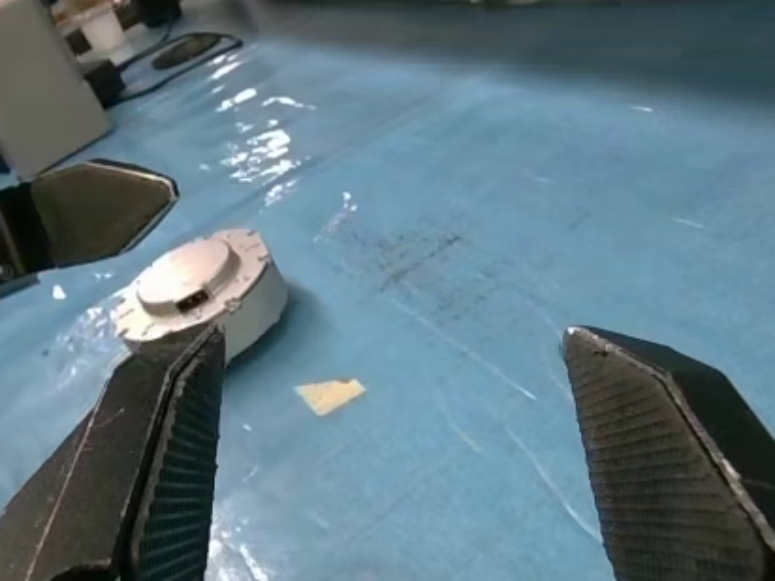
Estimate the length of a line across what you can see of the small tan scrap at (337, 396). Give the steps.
Physical size ≈ 2.7 cm
Opposite edges: (305, 401), (364, 392)
Size in the image = sqrt((364 - 305)^2 + (401 - 392)^2) = 60 px
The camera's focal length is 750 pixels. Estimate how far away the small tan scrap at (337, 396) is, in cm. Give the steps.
Depth = focal length * physical size / size in the image = 750 * 2.7 / 60 = 33.8 cm
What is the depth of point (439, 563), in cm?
23.3
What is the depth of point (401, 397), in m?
0.30
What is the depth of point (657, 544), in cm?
7.8
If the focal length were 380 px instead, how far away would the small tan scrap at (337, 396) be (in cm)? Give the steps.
Depth = focal length * physical size / size in the image = 380 * 2.7 / 60 = 17.1 cm
